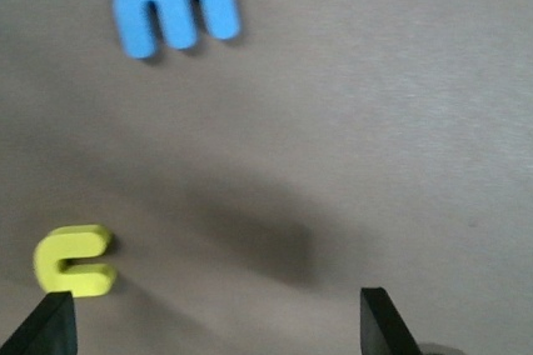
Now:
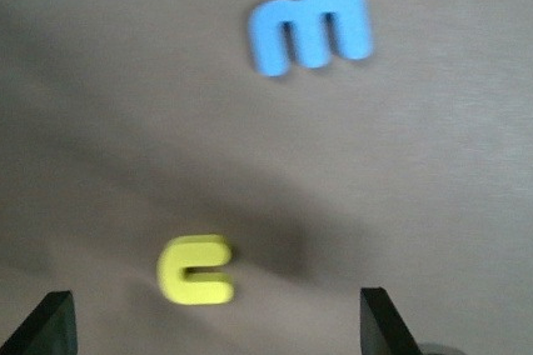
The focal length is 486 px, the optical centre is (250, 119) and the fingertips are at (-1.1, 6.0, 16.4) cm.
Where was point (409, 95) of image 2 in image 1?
[285, 76]
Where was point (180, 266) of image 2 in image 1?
[57, 257]
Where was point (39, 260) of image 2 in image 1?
out of view
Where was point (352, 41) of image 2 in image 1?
[219, 20]
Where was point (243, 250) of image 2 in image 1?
[132, 241]
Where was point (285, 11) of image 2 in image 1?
out of view
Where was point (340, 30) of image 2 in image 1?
[207, 9]
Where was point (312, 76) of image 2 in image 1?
[184, 58]
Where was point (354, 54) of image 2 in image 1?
[223, 33]
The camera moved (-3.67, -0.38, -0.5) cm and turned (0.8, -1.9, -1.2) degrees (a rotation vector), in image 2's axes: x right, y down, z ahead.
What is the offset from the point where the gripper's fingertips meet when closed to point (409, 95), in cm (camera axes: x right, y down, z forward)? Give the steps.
In image 1: (285, 76)
Lens distortion: small
Corrected for the turn = (285, 76) rotated by (-0.8, 1.9, 1.2) degrees = (302, 84)
Parallax in x = 302 - 409 = -107 px
Pixels from centre = 302 - 250 = 52 px
Depth = (focal length · move right - pixels from centre · move ahead) / parallax = (486 · (-3.67) - 52 · (-0.5)) / (-107) = (-1783.62 - (-26)) / (-107) = -1757.62 / (-107) = 16.4 cm
Right of the camera = (x - centre x) · depth / focal length = (409 - 250) · 16.4 / 486 = 5.4 cm
Down from the camera = (y - centre y) · depth / focal length = (95 - 119) · 16.4 / 486 = -0.8 cm
Offset = (right, down, depth) - fingertips = (5.4, -0.8, 16.4) - (-1.1, 6.0, 16.4) = (6.5, -6.8, 0.0) cm
If I closed now, would that point be between the fingertips? no
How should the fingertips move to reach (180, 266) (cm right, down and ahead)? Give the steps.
In image 1: (57, 257)
Lens distortion: small
Corrected for the turn = (57, 257) rotated by (-0.8, 1.9, 1.2) degrees = (72, 259)
Parallax in x = 72 - 180 = -108 px
Pixels from centre = 72 - 250 = -178 px
Depth = (focal length · move right - pixels from centre · move ahead) / parallax = (486 · (-3.67) - (-178) · (-0.5)) / (-108) = (-1783.62 - 89) / (-108) = -1872.62 / (-108) = 17.3 cm
Right of the camera = (x - centre x) · depth / focal length = (180 - 250) · 17.3 / 486 = -2.5 cm
Down from the camera = (y - centre y) · depth / focal length = (266 - 119) · 17.3 / 486 = 5.2 cm
Offset = (right, down, depth) - fingertips = (-2.5, 5.2, 17.3) - (-1.1, 6.0, 16.4) = (-1.4, -0.8, 0.9) cm
If I closed now, would that point be between the fingertips? maybe
